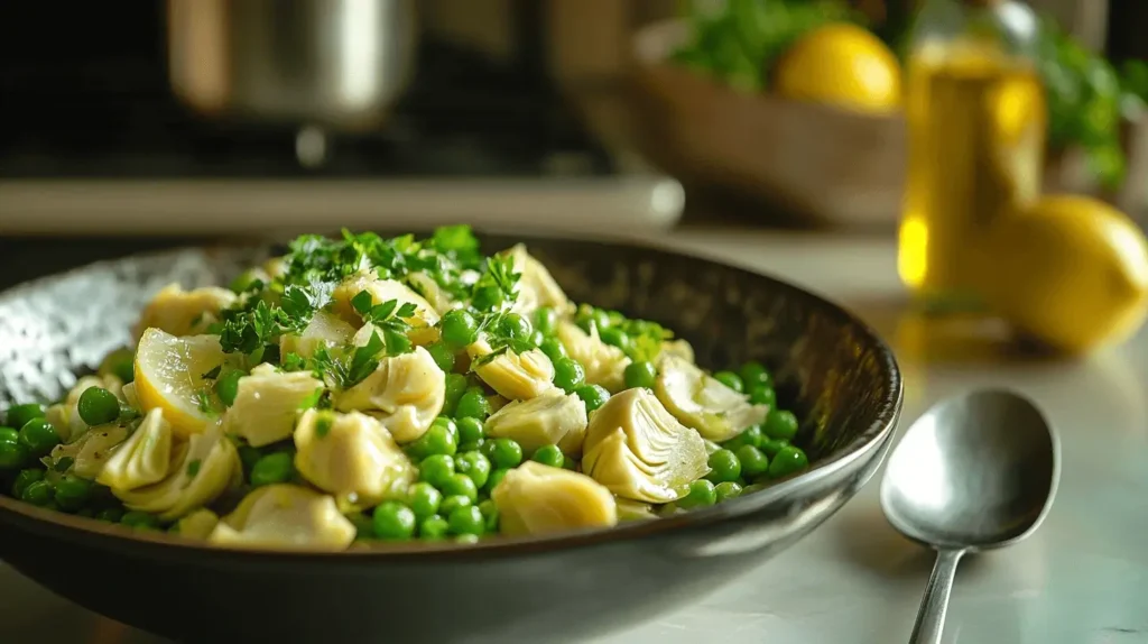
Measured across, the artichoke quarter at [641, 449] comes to 3cm.
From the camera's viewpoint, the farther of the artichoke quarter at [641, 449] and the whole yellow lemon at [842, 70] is the whole yellow lemon.
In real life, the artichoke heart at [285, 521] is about 4cm long.
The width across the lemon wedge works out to 3cm.
